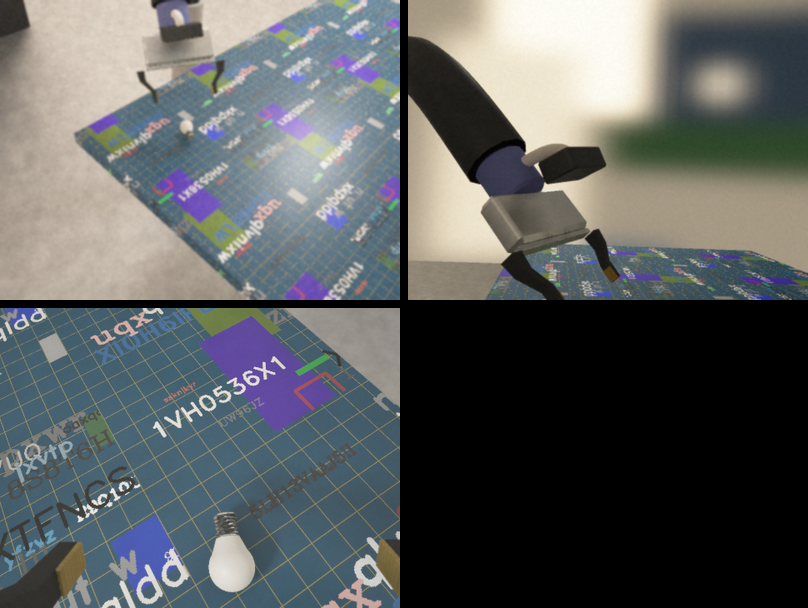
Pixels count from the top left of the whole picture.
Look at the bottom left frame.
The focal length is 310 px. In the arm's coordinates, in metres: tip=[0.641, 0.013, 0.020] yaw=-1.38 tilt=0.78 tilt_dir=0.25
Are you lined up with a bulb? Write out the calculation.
Bulb: pixel (230, 555)
Where the gripper would land if lowered straight down: (234, 572)
Offset right in the image ≈ -0.002 m
Offset up in the image ≈ 0.007 m
Image right, in the arm's axes = (cos(yaw), sin(yaw)) = (cos(-1.38), sin(-1.38)) = (0.190, -0.982)
Image up, in the arm's axes = (-sin(yaw), cos(yaw)) = (0.982, 0.190)
Move = offset right × image right + offset up × image up = -0.002 × (0.190, -0.982) + 0.007 × (0.982, 0.190) = (0.006, 0.003) m
Goal = tip + move = (0.641, 0.013) + (0.006, 0.003) = (0.647, 0.016) m
Distance to move = √(0.006² + 0.003²) = 0.007 m
Lined up (within 0.02 m)? 0.007 < 0.02, so yes
